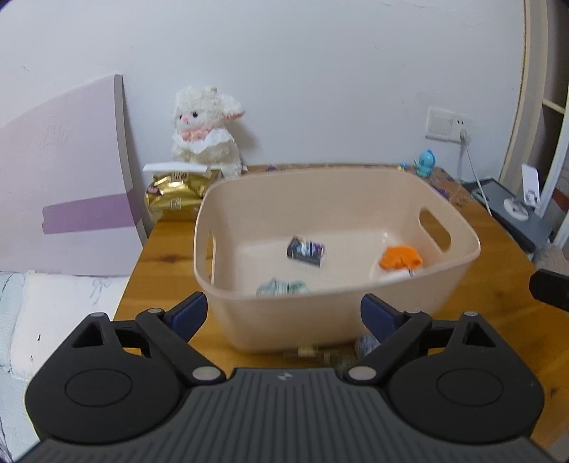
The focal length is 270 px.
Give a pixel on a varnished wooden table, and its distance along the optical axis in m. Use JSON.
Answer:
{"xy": [159, 256], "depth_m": 0.394}

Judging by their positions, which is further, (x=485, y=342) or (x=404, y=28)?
(x=404, y=28)

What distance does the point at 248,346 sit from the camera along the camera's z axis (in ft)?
0.825

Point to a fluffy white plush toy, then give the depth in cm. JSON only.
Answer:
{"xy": [204, 137], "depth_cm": 48.9}

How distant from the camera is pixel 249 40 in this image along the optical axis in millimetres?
471

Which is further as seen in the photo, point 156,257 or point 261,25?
point 261,25

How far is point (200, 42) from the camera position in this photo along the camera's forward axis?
18.04 inches

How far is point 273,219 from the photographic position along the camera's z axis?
1.266 ft

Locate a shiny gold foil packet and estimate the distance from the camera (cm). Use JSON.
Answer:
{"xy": [176, 196], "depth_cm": 44.9}

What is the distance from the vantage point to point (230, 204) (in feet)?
1.165

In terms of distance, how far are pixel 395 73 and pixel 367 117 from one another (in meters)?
0.144

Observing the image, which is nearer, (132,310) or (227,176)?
(132,310)

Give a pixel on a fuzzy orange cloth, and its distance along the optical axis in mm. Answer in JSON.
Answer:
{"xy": [400, 256], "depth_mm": 351}

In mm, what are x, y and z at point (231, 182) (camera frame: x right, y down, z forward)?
(-71, -64, 339)

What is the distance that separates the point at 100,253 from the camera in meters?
0.624

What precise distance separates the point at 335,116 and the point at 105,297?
0.785 m

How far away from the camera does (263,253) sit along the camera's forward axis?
1.307ft

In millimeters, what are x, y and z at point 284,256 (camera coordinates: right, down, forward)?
(-2, 37, 390)

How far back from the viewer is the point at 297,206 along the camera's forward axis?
0.381 metres

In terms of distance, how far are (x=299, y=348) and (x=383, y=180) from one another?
10.51 inches

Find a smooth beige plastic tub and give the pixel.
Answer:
(356,313)

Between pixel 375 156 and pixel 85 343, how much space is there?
72.1 centimetres

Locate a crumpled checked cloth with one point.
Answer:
(283, 287)
